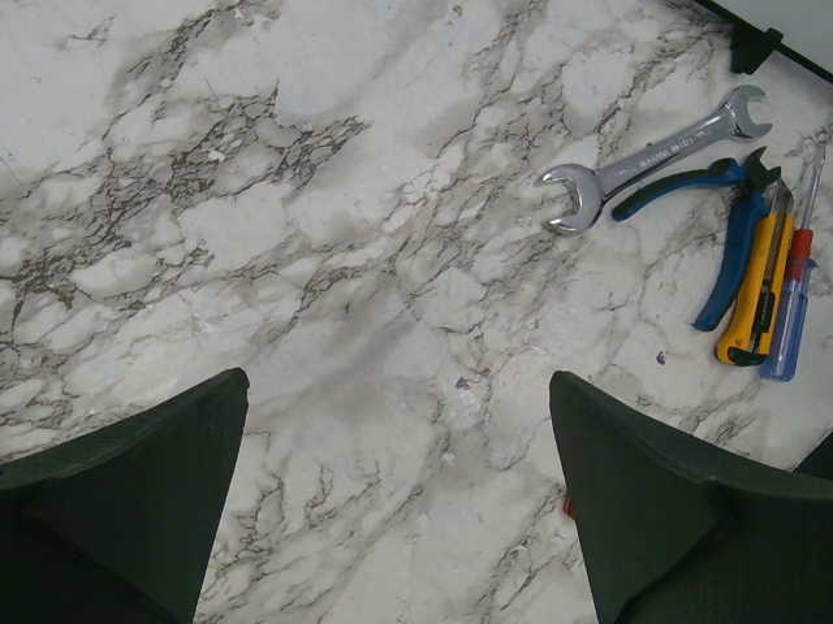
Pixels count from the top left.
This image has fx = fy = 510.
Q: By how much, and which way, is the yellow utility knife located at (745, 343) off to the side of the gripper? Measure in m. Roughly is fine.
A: Should be 0.24 m to the right.
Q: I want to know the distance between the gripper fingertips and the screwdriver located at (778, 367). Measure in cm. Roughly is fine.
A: About 35 cm from the screwdriver located at (778, 367).
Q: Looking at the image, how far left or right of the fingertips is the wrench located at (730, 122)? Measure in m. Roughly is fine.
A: Something like 0.24 m to the right.
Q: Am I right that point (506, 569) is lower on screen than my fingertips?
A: Yes.
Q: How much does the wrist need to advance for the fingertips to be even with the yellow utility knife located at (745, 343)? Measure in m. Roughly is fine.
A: 0.14 m in the pointing direction.
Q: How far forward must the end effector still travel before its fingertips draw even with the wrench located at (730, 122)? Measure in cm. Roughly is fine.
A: That'd be 28 cm.
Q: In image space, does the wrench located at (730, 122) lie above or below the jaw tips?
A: In the photo, the wrench located at (730, 122) is above the jaw tips.
